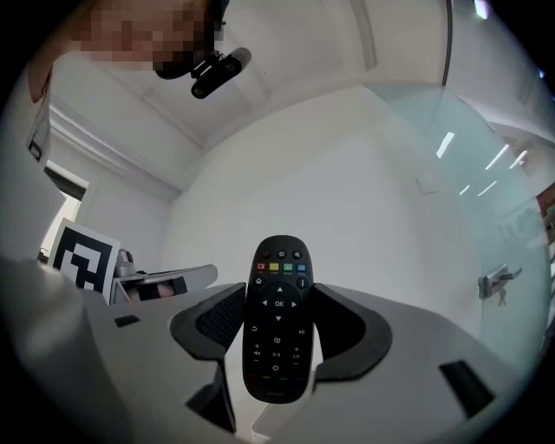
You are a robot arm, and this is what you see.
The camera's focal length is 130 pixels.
From the lens, pixel (x=391, y=236) is about 40.8 centimetres away.
Pixel (x=207, y=270) has a depth from the camera of 16.1 centimetres.
Looking through the camera, pixel (x=165, y=207) is about 135.3 centimetres away.
From where the picture was taken, pixel (x=328, y=225) is about 53.5 centimetres away.
From the viewpoint, pixel (x=247, y=193) is farther than pixel (x=395, y=159) by approximately 33.3 centimetres.
In the real scene, pixel (x=165, y=207) and pixel (x=207, y=270) are separated by 181.2 centimetres, point to point.
